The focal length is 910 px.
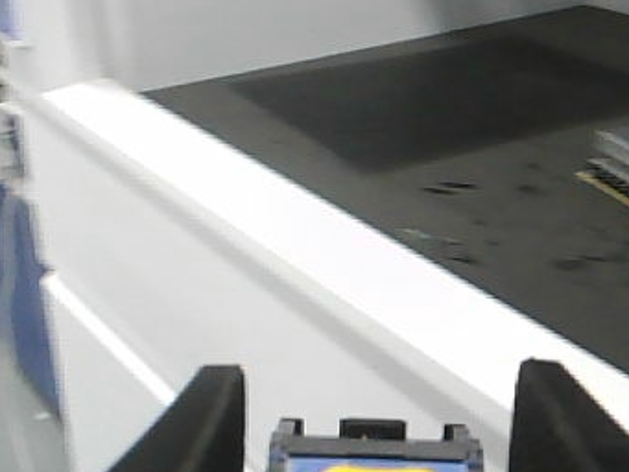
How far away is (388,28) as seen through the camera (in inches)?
42.46

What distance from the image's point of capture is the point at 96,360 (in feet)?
3.25

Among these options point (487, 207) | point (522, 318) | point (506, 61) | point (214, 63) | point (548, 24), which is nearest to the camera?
point (522, 318)

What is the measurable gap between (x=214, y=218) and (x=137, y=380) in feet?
1.00

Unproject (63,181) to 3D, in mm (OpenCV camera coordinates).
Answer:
(-247, -54, 920)

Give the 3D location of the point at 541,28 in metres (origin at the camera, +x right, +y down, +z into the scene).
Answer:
(0.294, -0.270, 1.162)

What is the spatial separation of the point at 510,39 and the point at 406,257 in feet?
2.06

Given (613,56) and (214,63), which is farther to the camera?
(613,56)

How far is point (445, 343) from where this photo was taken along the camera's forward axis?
495 millimetres

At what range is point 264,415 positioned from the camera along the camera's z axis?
70.2cm

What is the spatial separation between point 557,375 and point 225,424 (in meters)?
0.04

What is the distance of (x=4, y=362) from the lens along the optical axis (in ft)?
6.56

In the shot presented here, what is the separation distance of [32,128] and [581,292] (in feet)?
1.98

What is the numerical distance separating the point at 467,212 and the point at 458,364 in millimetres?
214

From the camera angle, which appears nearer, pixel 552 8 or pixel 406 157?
pixel 406 157

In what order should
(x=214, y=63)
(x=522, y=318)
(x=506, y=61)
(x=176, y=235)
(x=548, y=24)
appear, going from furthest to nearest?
1. (x=548, y=24)
2. (x=506, y=61)
3. (x=214, y=63)
4. (x=176, y=235)
5. (x=522, y=318)

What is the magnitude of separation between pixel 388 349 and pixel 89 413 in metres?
0.63

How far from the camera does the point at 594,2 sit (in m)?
1.28

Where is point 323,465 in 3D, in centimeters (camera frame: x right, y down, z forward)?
(0.1, 3.1, 12.6)

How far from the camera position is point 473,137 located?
0.81 metres

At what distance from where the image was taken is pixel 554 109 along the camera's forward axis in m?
0.88

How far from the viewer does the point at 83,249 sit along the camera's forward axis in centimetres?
93.7

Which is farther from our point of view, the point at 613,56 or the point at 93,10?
the point at 613,56
